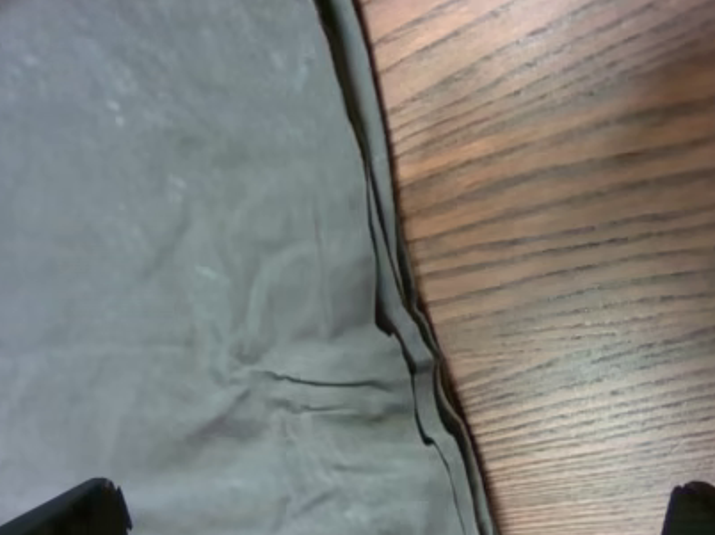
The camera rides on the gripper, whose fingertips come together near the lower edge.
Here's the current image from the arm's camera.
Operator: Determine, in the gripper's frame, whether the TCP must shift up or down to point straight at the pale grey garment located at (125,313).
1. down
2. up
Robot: 1
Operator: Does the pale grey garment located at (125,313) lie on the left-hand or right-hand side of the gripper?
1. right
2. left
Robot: 2
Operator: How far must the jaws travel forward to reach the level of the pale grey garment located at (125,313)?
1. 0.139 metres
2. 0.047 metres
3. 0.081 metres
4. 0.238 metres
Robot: 1
